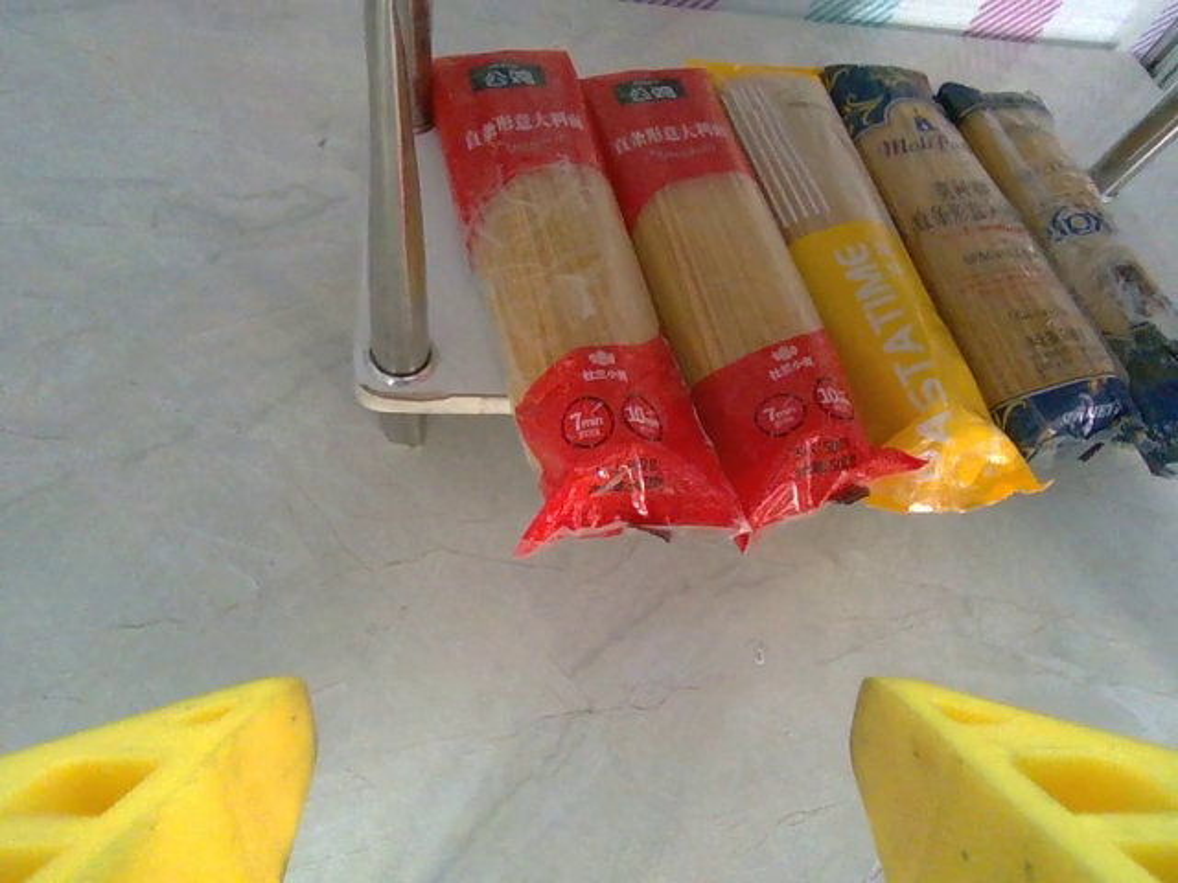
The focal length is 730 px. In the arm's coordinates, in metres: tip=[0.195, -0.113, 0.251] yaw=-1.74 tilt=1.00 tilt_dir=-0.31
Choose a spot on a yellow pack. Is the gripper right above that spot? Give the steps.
Yellow pack: at (913, 387)
Spot straight below the gripper: (460, 821)
Gap right in the image ≈ 0.177 m
Gap up in the image ≈ 0.163 m
Image right, in the arm's axes = (cos(yaw), sin(yaw)) = (cos(-1.74), sin(-1.74)) = (-0.168, -0.986)
Image up, in the arm's axes = (-sin(yaw), cos(yaw)) = (0.986, -0.168)
Move = gap right · image right + gap up · image up = 0.177 · (-0.168, -0.986) + 0.163 · (0.986, -0.168) = (0.131, -0.202) m
Goal = tip + move = (0.195, -0.113) + (0.131, -0.202) = (0.326, -0.315) m
Length of the move = √(0.131² + (-0.202)²) = 0.241 m
Lined up (within 0.02 m)? 0.241 ≥ 0.02, so no
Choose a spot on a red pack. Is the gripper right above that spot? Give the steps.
Red pack: at (612, 431)
Spot straight below the gripper: (460, 821)
Gap right in the image ≈ 0.038 m
Gap up in the image ≈ 0.121 m
Image right, in the arm's axes = (cos(yaw), sin(yaw)) = (cos(-1.74), sin(-1.74)) = (-0.168, -0.986)
Image up, in the arm's axes = (-sin(yaw), cos(yaw)) = (0.986, -0.168)
Move = gap right · image right + gap up · image up = 0.038 · (-0.168, -0.986) + 0.121 · (0.986, -0.168) = (0.113, -0.058) m
Goal = tip + move = (0.195, -0.113) + (0.113, -0.058) = (0.308, -0.171) m
Length of the move = √(0.113² + (-0.058)²) = 0.127 m
Lined up (within 0.02 m)? 0.127 ≥ 0.02, so no
